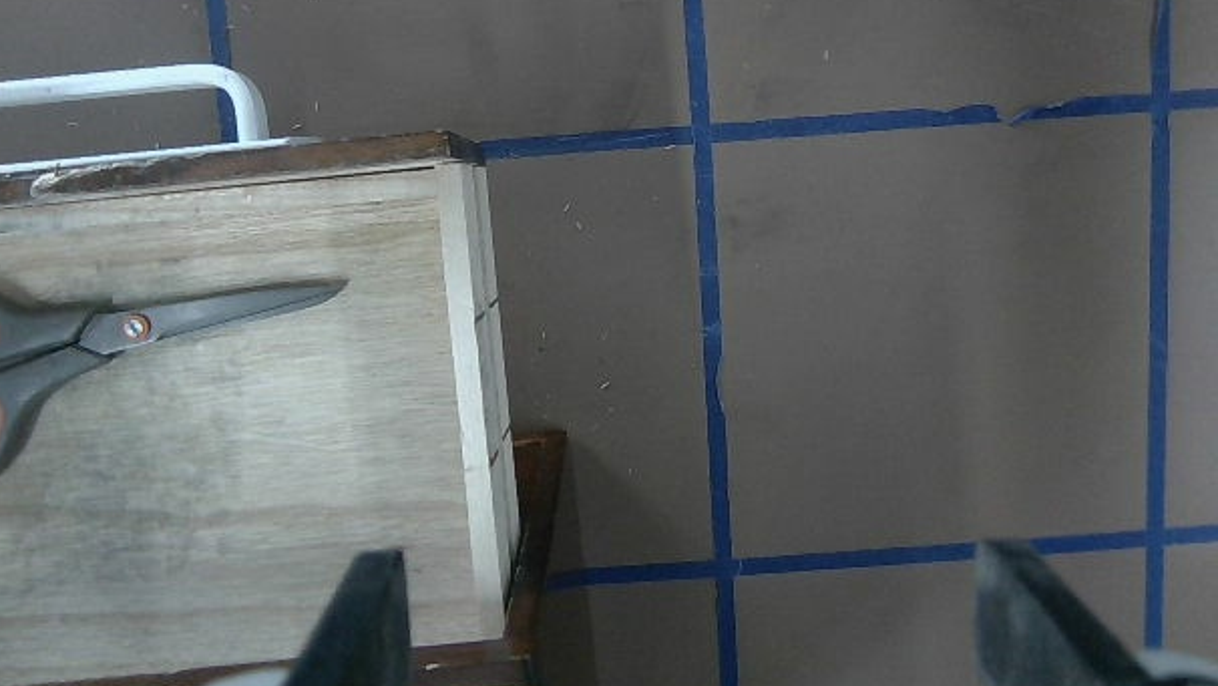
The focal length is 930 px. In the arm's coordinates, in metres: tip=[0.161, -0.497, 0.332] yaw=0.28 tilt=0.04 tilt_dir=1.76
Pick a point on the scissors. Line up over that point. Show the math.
Scissors: pixel (23, 349)
Where the gripper would land: (641, 298)
Error right in the picture ≈ -0.245 m
Error up in the picture ≈ 0.004 m
Picture right, in the arm's axes = (cos(yaw), sin(yaw)) = (cos(0.28), sin(0.28)) = (0.961, 0.276)
Picture up, in the arm's axes = (-sin(yaw), cos(yaw)) = (-0.276, 0.961)
Move = error right * picture right + error up * picture up = -0.245 * (0.961, 0.276) + 0.004 * (-0.276, 0.961) = (-0.237, -0.064) m
Goal = tip + move = (0.161, -0.497) + (-0.237, -0.064) = (-0.076, -0.561) m
Length of the move = sqrt((-0.237)^2 + (-0.064)^2) = 0.245 m
Lined up already (within 0.02 m)? 0.245 >= 0.02, so no
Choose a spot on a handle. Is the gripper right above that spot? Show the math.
Handle: pixel (189, 75)
Where the gripper would land: (641, 298)
Error right in the picture ≈ -0.163 m
Error up in the picture ≈ 0.106 m
Picture right, in the arm's axes = (cos(yaw), sin(yaw)) = (cos(0.28), sin(0.28)) = (0.961, 0.276)
Picture up, in the arm's axes = (-sin(yaw), cos(yaw)) = (-0.276, 0.961)
Move = error right * picture right + error up * picture up = -0.163 * (0.961, 0.276) + 0.106 * (-0.276, 0.961) = (-0.186, 0.057) m
Goal = tip + move = (0.161, -0.497) + (-0.186, 0.057) = (-0.025, -0.440) m
Length of the move = sqrt((-0.186)^2 + 0.057^2) = 0.195 m
Lined up (within 0.02 m)? 0.195 >= 0.02, so no
